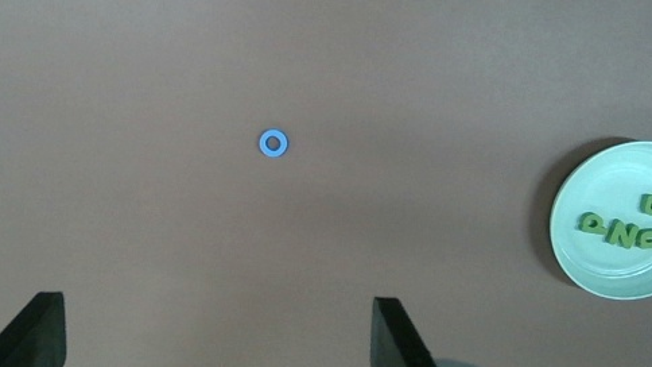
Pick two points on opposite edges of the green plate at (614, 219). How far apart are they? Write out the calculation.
Physical size ~ 18.8 cm
Edge pixels: (614, 146), (614, 298)
Size in the image = 298 - 146 = 152 px
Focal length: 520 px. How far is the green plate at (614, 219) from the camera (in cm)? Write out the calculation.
Depth = focal length * physical size / size in the image = 520 * 18.8 / 152 = 64.3 cm
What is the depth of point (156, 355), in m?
0.672
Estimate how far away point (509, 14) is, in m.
0.606
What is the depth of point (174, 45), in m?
0.612
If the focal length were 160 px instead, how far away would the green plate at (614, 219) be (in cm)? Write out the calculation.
Depth = focal length * physical size / size in the image = 160 * 18.8 / 152 = 19.8 cm
